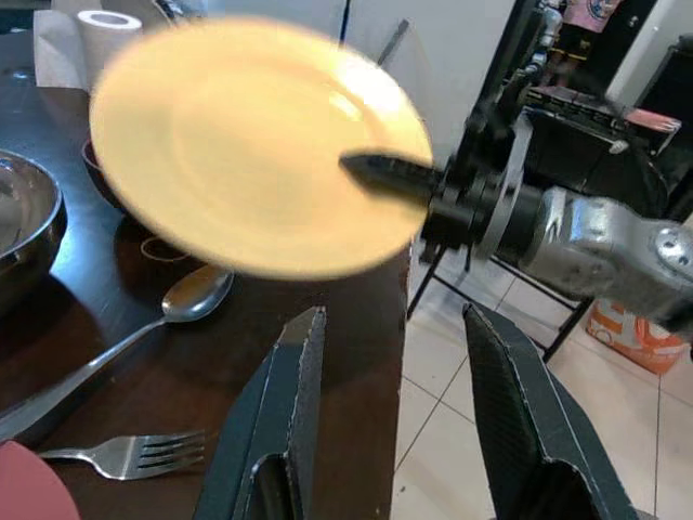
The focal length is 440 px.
Distance of the fork from the lens?
Answer:
Close to 239 mm.
